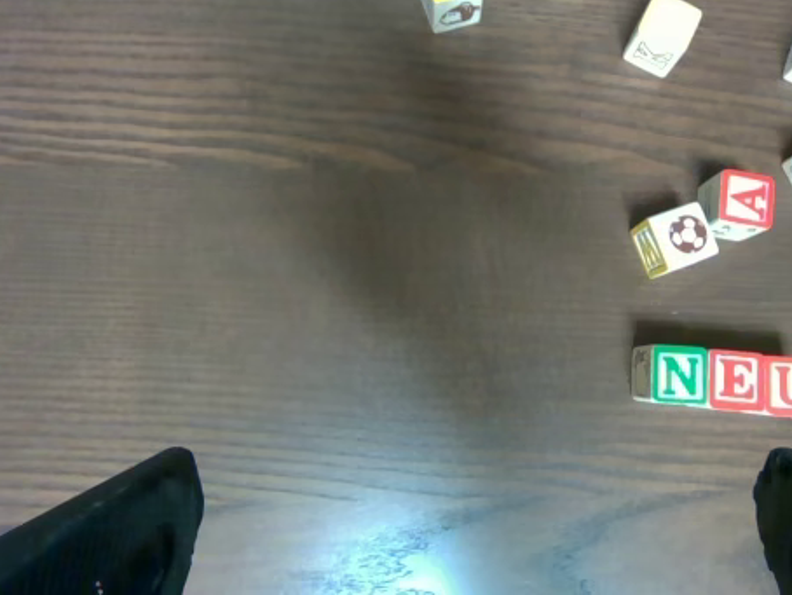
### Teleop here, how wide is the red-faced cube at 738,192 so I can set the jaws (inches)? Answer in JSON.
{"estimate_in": 1.4}

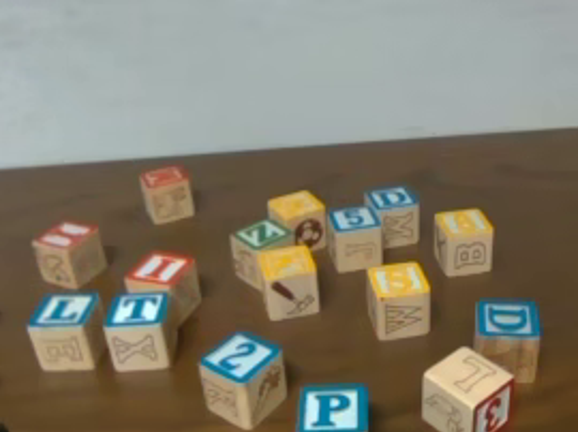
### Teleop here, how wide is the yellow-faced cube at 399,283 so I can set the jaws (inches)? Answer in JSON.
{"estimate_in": 1.3}

